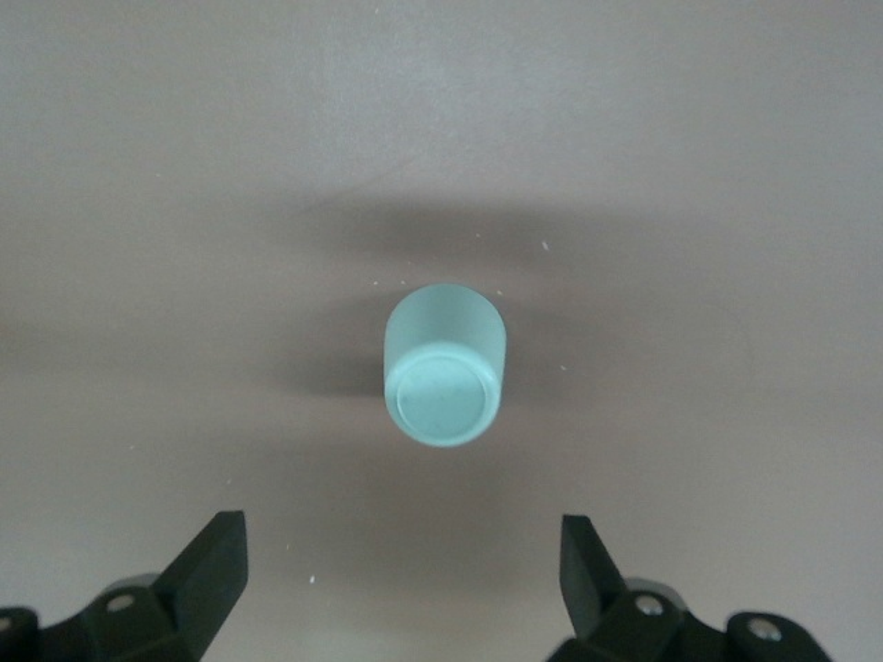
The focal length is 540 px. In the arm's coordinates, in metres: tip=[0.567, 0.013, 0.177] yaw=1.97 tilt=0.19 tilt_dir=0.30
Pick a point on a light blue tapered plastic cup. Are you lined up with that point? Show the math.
Light blue tapered plastic cup: at (446, 331)
Going straight down, the gripper lands at: (424, 396)
Error right in the image: about 0.011 m
Error up in the image: about 0.028 m
Image right, in the arm's axes = (cos(yaw), sin(yaw)) = (cos(1.97), sin(1.97)) = (-0.389, 0.921)
Image up, in the arm's axes = (-sin(yaw), cos(yaw)) = (-0.921, -0.389)
Move = error right * image right + error up * image up = 0.011 * (-0.389, 0.921) + 0.028 * (-0.921, -0.389) = (-0.030, -0.001) m
Target = tip + move = (0.567, 0.013) + (-0.030, -0.001) = (0.537, 0.012) m
Distance to move = sqrt((-0.030)^2 + (-0.001)^2) = 0.030 m
Lined up (within 0.02 m)? 0.030 >= 0.02, so no
